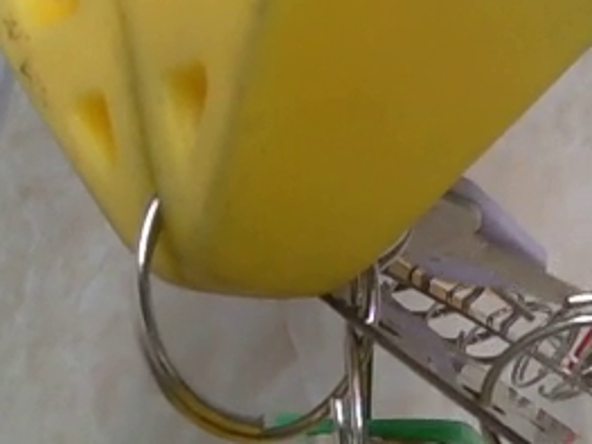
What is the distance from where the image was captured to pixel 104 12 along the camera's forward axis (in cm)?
6.5

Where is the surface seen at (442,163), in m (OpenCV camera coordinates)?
(0.011, -0.004, 0.066)

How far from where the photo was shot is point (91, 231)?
496 millimetres

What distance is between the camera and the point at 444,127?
63 mm

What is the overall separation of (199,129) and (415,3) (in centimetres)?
1.6

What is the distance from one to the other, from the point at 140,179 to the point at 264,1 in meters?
0.020

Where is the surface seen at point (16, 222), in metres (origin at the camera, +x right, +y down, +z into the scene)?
(-0.165, -0.001, 0.540)

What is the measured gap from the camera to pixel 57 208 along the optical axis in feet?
1.710

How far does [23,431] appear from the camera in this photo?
467 mm

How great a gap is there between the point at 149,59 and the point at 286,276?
0.019 metres

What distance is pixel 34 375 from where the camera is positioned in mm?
479

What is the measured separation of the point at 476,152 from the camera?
0.218 ft

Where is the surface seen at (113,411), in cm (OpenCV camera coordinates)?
(-8.7, 9.0, 43.6)

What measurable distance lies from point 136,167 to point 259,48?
0.056 ft

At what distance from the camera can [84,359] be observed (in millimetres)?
461

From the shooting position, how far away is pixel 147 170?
6.5 centimetres
